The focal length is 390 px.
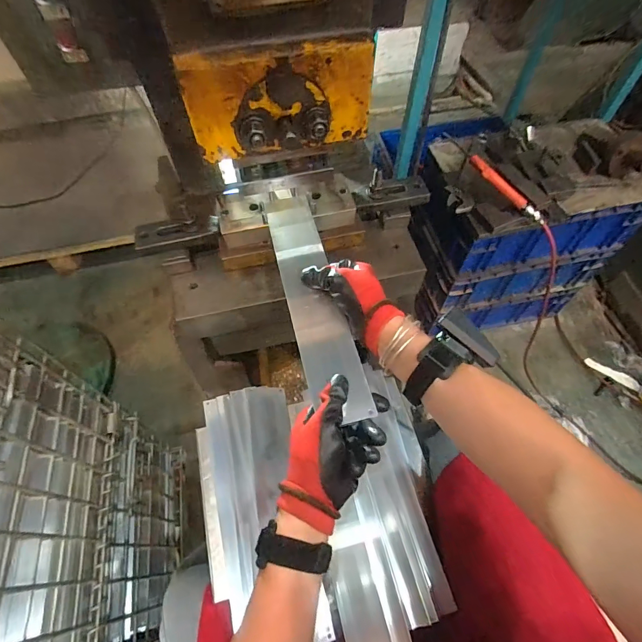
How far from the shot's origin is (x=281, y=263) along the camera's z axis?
0.489 meters

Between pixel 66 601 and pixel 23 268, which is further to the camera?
pixel 23 268

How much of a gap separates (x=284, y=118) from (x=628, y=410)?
4.145 ft

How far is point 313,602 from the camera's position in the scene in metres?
0.322

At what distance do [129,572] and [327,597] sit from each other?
0.375m

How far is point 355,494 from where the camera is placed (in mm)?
514

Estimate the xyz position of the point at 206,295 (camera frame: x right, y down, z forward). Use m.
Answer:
(-0.160, -0.036, 0.542)

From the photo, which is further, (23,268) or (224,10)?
(23,268)

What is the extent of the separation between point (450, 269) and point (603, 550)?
80.8 centimetres

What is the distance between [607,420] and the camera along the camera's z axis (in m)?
1.109

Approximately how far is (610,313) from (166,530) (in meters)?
1.461

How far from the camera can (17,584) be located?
1.352 ft

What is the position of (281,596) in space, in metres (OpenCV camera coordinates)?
(-0.031, 0.217, 0.304)

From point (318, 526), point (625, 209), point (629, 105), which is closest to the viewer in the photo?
point (318, 526)

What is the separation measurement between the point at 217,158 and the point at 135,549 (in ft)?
2.223

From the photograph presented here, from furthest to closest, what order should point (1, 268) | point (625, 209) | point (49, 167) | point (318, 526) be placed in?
point (49, 167) > point (1, 268) > point (625, 209) > point (318, 526)

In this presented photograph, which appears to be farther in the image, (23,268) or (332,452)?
(23,268)

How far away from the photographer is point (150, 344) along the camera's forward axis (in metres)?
1.268

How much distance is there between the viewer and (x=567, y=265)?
106.0cm

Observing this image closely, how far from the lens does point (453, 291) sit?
3.370 ft

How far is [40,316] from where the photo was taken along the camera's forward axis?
130.2cm

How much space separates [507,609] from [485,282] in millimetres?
802

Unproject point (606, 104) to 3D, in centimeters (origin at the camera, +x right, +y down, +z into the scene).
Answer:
(81.2, -61.7, 109.9)
